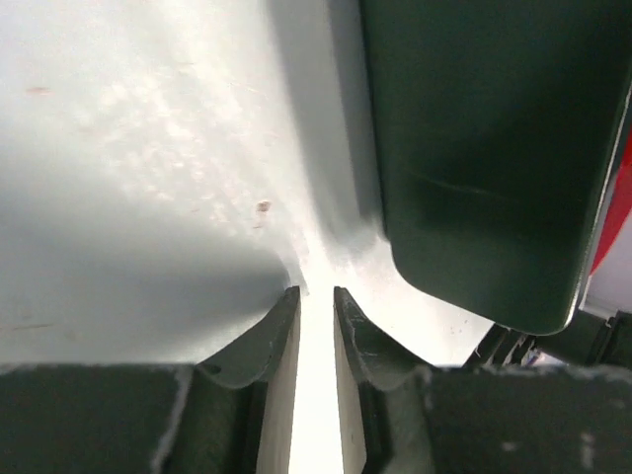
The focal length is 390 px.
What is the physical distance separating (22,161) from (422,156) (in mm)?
110

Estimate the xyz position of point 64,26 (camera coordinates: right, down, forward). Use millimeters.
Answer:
(-52, -44, 79)

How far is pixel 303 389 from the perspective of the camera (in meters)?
0.177

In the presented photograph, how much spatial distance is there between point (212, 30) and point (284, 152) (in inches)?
1.64

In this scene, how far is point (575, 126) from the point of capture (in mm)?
96

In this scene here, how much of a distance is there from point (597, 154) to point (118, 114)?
118 millimetres

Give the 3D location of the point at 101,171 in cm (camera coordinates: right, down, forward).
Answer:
(-5.2, -1.6, 9.1)

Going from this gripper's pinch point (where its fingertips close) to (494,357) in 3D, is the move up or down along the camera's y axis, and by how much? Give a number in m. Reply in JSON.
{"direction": "down", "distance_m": 0.102}

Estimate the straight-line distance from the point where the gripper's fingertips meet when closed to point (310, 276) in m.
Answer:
0.008

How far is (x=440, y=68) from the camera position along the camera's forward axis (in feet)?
0.367

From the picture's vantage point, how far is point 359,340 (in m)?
0.090

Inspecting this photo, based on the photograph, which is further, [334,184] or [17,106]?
[334,184]

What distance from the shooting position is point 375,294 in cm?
19.6

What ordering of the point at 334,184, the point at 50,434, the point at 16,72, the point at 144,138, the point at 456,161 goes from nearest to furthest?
1. the point at 50,434
2. the point at 16,72
3. the point at 144,138
4. the point at 456,161
5. the point at 334,184

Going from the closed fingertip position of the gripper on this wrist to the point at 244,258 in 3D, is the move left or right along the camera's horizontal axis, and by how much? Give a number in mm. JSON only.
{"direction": "left", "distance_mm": 23}

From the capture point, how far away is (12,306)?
0.286 ft

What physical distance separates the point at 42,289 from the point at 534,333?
149mm

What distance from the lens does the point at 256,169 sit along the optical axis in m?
0.122

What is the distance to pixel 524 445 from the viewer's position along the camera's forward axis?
3.0 centimetres

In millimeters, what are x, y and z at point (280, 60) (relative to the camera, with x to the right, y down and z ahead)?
(-12, -54, 116)

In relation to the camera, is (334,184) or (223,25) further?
(334,184)

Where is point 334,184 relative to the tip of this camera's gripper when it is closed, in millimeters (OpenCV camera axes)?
(8, -39, 0)

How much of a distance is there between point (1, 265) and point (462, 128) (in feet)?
0.406

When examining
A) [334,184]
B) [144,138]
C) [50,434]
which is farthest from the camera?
[334,184]

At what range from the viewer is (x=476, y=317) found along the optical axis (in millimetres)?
321

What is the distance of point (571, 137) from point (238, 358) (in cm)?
9.8
